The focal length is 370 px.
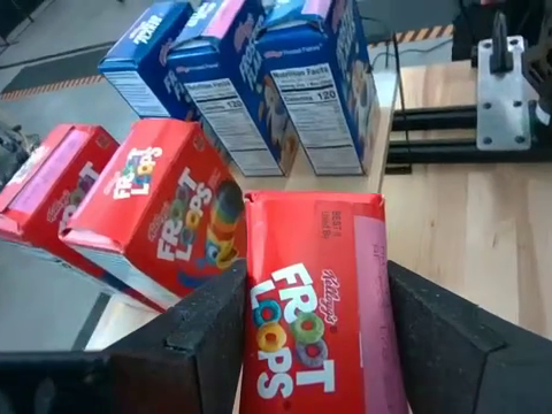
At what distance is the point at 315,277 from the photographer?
8.9 cm

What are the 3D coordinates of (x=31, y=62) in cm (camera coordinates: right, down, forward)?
(-242.3, -143.1, 369.4)

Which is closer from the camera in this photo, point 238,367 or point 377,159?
point 238,367

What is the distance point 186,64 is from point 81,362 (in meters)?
0.225

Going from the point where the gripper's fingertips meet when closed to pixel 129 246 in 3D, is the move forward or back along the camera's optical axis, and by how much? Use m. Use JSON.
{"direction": "forward", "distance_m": 0.041}

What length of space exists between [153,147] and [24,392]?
14.7 centimetres

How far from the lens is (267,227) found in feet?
0.309

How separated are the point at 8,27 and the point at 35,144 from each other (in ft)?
8.682

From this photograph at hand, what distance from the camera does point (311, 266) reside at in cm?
9.0

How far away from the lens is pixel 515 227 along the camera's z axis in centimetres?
36.0

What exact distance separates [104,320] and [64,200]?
0.419ft

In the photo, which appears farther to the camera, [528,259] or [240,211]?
[528,259]

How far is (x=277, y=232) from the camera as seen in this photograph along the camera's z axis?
0.307 ft

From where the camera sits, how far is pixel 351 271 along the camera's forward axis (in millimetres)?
90

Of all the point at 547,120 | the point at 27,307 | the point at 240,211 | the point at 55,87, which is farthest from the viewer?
the point at 55,87

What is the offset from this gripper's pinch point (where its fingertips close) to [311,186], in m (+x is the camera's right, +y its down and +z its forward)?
(0.016, -0.036, 0.181)

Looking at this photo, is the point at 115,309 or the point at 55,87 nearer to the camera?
the point at 115,309

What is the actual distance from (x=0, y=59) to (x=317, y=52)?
5.199 m

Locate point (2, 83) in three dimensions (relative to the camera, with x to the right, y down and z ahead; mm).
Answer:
(-2687, -1216, 3666)

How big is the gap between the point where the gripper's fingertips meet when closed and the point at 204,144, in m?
0.104

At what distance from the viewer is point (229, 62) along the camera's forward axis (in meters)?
0.228

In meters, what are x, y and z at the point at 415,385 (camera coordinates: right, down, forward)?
(0.031, 0.040, 0.081)

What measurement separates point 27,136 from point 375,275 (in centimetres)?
336.5

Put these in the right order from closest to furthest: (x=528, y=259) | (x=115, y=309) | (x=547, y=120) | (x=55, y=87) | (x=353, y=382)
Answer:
(x=353, y=382)
(x=115, y=309)
(x=528, y=259)
(x=547, y=120)
(x=55, y=87)

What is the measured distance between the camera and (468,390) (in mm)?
62

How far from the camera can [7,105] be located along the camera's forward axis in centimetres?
329.7

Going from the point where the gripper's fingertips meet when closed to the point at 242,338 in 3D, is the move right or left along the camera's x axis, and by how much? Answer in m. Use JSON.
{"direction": "left", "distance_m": 0.020}
